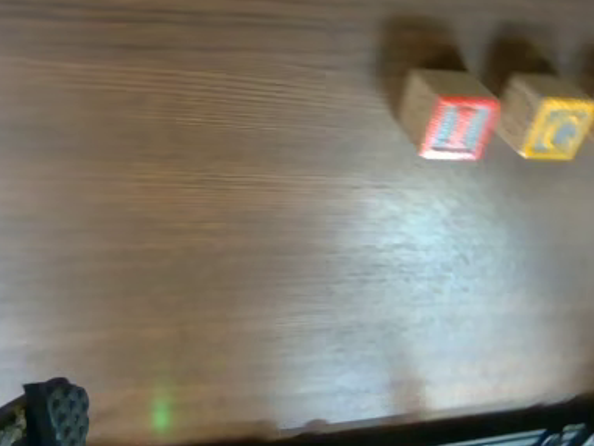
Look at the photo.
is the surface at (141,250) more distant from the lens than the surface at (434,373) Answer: No
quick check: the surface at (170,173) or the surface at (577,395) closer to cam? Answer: The surface at (170,173)
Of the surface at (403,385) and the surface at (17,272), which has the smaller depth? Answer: The surface at (17,272)
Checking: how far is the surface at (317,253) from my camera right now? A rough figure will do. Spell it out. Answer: Twenty-nine centimetres
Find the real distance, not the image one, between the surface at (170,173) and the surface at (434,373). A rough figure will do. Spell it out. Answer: Twenty-seven centimetres
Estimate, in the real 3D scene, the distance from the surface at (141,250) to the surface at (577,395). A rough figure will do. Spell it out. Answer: Forty-four centimetres
